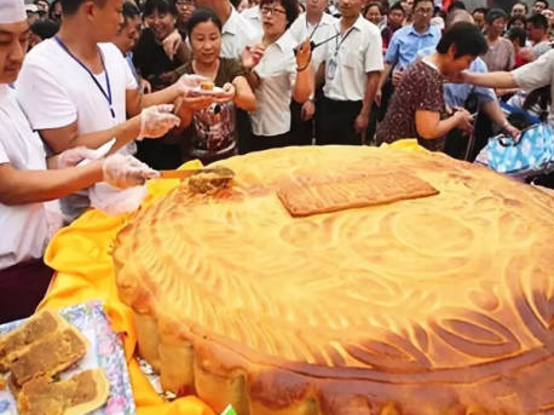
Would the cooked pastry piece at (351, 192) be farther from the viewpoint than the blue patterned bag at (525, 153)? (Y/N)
N.
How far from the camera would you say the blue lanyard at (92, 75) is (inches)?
About 58.1 inches.
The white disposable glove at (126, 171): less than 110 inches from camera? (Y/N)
Y.
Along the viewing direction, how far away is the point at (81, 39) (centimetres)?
About 146.0 centimetres.
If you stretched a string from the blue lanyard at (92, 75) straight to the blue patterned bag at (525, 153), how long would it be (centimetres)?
About 153.7 centimetres.
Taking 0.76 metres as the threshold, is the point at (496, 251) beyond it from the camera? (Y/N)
Y.
